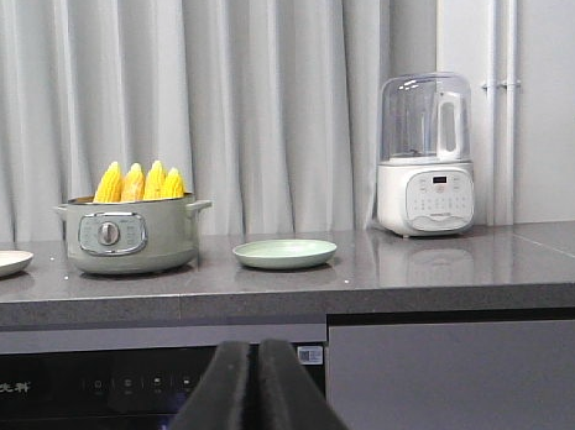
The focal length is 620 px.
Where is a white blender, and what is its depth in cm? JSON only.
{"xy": [424, 171], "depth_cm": 133.8}
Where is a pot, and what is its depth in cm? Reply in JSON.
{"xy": [141, 236], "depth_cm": 105.2}
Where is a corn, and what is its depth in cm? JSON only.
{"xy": [109, 190], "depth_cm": 120.0}
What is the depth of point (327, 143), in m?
1.538
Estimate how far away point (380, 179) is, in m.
1.461
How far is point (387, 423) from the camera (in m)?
0.987
